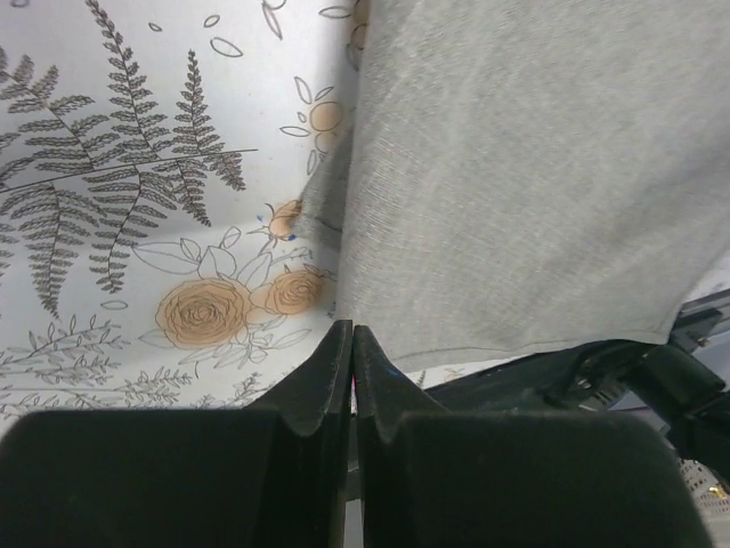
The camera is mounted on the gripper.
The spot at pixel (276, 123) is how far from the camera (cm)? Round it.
16
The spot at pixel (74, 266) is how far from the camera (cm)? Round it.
16
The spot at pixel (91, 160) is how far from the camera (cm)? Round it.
14
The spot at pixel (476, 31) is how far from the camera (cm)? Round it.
16
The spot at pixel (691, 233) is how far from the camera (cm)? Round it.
33
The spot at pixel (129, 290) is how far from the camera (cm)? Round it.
17
